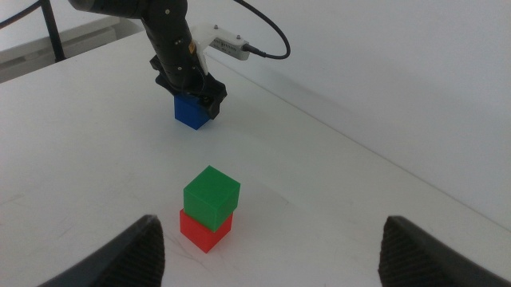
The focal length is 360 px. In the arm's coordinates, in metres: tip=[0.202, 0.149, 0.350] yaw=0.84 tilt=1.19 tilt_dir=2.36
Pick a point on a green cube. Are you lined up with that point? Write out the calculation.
Green cube: at (211, 195)
Going straight down, the gripper lands: below the picture
Gap right in the picture: about -0.027 m
Gap up in the picture: about 0.205 m
Picture right, in the arm's axes = (cos(yaw), sin(yaw)) = (cos(0.84), sin(0.84)) = (0.667, 0.745)
Picture up, in the arm's axes = (-sin(yaw), cos(yaw)) = (-0.745, 0.667)
Move = gap right * picture right + gap up * picture up = -0.027 * (0.667, 0.745) + 0.205 * (-0.745, 0.667) = (-0.171, 0.117) m
Target = tip + move = (0.202, 0.149) + (-0.171, 0.117) = (0.031, 0.266) m
Length of the move = sqrt((-0.171)^2 + 0.117^2) = 0.207 m
Lined up (within 0.02 m)? 0.207 >= 0.02, so no
